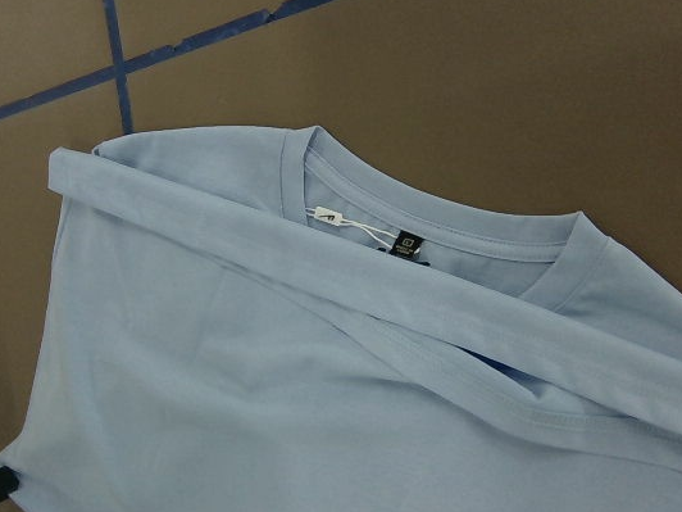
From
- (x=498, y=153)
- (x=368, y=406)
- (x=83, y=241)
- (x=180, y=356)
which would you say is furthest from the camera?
(x=83, y=241)

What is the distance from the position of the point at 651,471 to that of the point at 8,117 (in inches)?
19.86

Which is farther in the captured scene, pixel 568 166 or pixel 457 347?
pixel 457 347

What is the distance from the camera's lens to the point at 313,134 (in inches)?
14.33

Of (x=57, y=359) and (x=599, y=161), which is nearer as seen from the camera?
(x=599, y=161)

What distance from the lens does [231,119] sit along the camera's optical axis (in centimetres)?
38.7

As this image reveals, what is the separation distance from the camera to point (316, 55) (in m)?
0.362

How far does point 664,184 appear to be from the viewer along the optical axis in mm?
297

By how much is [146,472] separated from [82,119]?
0.867 ft

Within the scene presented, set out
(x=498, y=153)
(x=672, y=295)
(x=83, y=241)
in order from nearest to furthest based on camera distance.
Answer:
(x=672, y=295), (x=498, y=153), (x=83, y=241)

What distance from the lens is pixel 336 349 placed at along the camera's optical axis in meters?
0.367

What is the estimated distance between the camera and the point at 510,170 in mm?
324

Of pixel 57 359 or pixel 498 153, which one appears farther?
pixel 57 359

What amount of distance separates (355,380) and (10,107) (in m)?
0.350

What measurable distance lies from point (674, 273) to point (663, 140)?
0.217 ft

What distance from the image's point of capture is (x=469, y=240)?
334mm

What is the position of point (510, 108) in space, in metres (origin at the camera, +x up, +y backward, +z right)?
(0.080, -0.322, 0.092)

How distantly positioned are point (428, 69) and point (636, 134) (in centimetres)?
11.4

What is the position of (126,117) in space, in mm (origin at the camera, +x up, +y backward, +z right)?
(100, -420, -154)

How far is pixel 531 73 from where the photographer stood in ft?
1.042

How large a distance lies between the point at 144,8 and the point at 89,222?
0.159 metres

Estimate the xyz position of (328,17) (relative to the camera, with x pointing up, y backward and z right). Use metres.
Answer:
(0.145, -0.357, -0.007)

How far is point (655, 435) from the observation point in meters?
0.303
